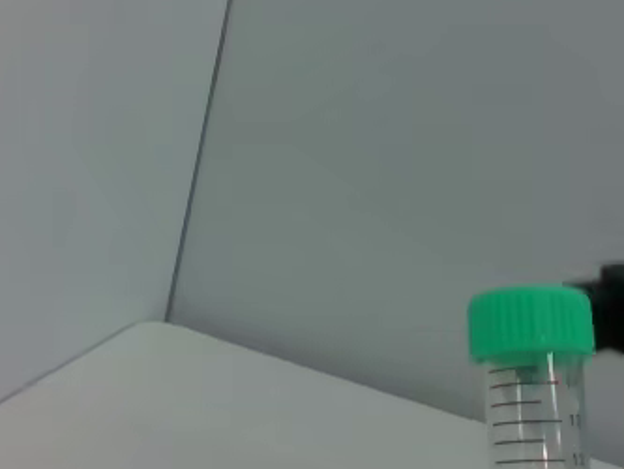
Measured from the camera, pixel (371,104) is 0.796 metres away.
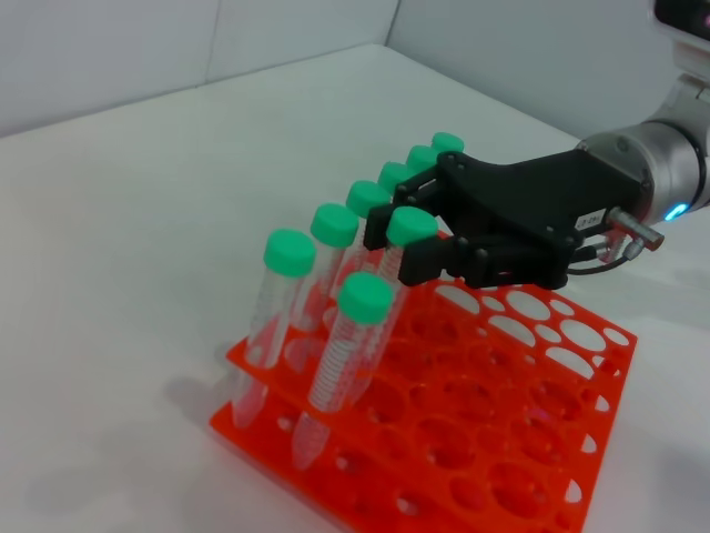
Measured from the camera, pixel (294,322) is 0.323 metres away.
